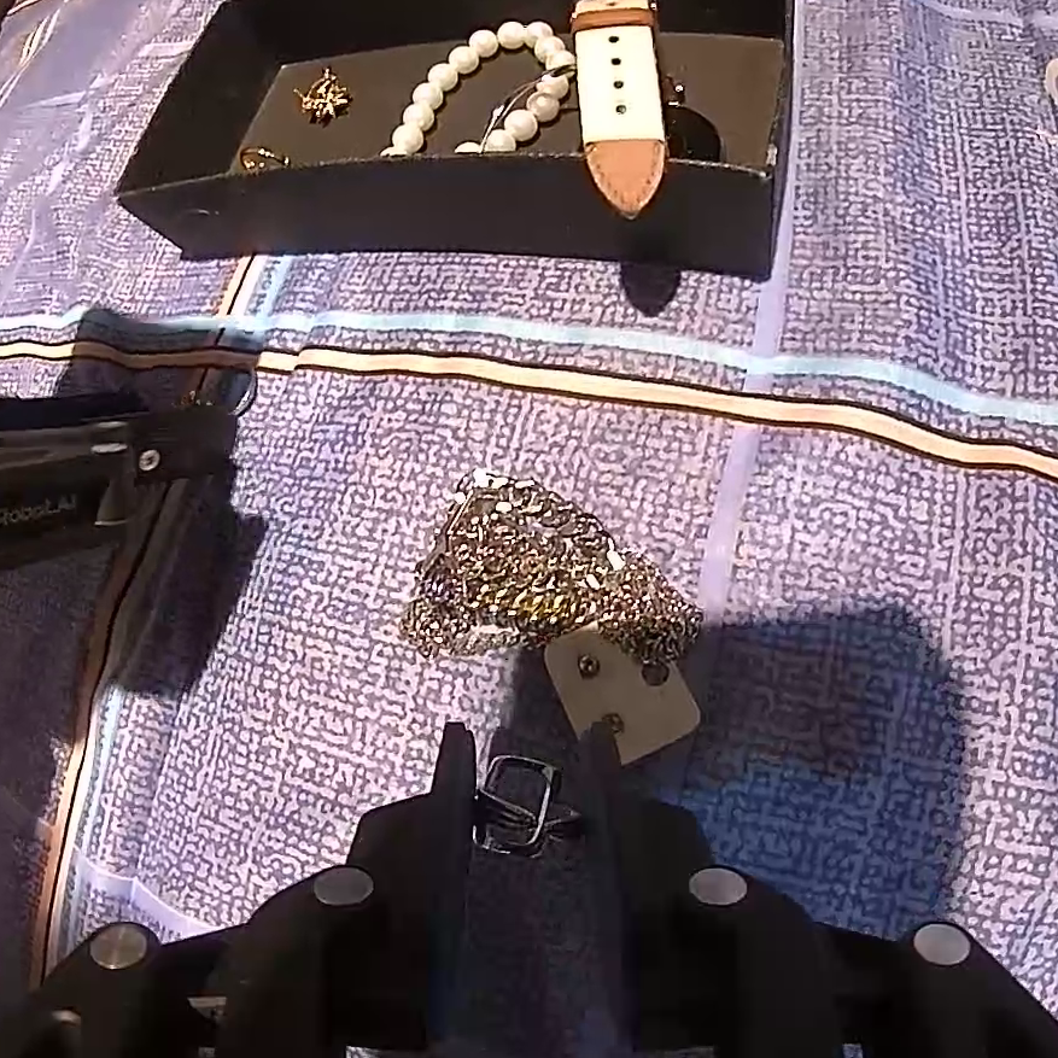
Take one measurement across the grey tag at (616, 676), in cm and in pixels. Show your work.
Real size ≈ 2.8 cm
Opposite edges: (595, 631), (651, 753)
Apparent size = sqrt((651 - 595)^2 + (753 - 631)^2) = 134 px
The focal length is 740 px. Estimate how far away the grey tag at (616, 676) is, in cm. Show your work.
Distance from the camera = focal length * real size / apparent size = 740 * 2.8 / 134 = 15.5 cm
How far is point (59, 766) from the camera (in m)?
0.19
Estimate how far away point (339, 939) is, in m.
0.07
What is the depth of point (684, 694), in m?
0.15
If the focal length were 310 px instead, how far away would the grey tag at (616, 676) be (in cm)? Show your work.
Distance from the camera = focal length * real size / apparent size = 310 * 2.8 / 134 = 6.5 cm
